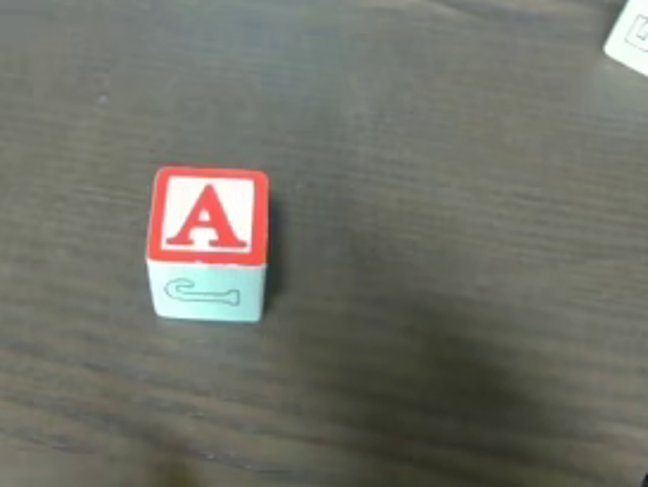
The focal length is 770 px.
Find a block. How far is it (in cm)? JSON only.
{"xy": [205, 245], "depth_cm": 19.3}
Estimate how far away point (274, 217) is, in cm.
23.6
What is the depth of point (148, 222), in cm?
23.3
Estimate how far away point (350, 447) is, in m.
0.199
